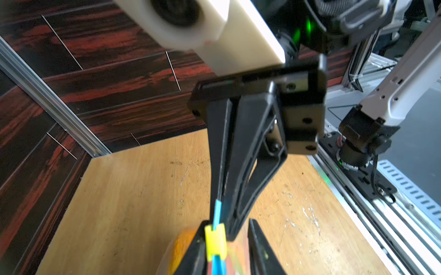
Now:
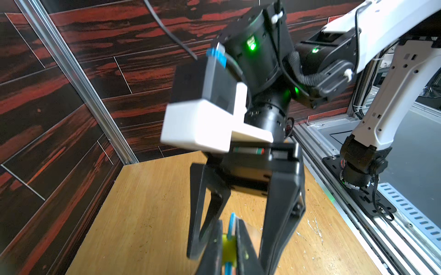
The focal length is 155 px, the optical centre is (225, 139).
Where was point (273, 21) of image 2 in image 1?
moved
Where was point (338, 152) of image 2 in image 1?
[334, 129]
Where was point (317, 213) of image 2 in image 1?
[313, 199]
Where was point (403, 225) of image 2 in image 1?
[404, 206]
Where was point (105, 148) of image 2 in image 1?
[61, 140]
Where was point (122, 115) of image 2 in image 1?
[77, 98]
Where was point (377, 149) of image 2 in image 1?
[385, 123]
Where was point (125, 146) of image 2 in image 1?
[89, 136]
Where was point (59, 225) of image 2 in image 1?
[3, 245]
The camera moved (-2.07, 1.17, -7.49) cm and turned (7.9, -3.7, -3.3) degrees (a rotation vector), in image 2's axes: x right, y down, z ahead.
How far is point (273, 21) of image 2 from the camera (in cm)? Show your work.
Same point in image 1: it moved, so can't triangulate
Depth ≈ 13.4 cm
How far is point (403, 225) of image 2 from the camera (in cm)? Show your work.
Same point in image 1: (404, 206)
Lens distortion: small, but non-square pixels can throw off triangulation
Depth ≈ 35.5 cm
